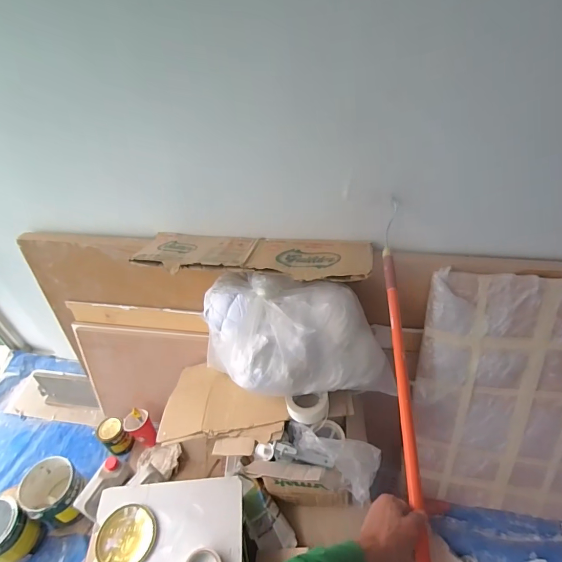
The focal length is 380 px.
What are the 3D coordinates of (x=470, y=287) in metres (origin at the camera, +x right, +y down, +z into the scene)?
(0.512, 0.019, 1.038)

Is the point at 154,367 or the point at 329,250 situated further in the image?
the point at 154,367

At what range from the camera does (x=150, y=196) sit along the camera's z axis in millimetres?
1325

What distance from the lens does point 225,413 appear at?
1.108 metres

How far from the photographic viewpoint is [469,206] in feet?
3.827

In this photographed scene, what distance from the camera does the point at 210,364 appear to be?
4.191 ft

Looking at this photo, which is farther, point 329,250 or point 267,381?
point 329,250

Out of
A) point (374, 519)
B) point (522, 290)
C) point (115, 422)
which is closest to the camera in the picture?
point (374, 519)

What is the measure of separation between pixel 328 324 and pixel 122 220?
810mm

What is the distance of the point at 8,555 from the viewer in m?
1.262

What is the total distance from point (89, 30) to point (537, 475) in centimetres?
203.3

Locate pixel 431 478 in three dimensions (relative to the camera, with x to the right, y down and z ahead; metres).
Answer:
(0.514, 0.673, 1.308)

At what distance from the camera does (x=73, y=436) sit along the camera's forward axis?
64.51 inches

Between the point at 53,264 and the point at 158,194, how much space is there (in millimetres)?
437

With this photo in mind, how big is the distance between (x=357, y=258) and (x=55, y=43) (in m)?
1.240

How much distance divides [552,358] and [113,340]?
1.457 m

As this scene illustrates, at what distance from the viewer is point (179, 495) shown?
108.4cm

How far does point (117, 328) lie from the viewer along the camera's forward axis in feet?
4.730

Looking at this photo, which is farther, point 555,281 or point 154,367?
point 154,367

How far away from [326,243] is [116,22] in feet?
3.212

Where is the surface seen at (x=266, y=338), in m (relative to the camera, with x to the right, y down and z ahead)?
(-0.035, 0.142, 0.943)

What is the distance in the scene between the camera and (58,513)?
129.1cm

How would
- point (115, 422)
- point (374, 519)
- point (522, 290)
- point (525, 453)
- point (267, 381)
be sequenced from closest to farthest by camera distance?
point (374, 519)
point (267, 381)
point (522, 290)
point (525, 453)
point (115, 422)
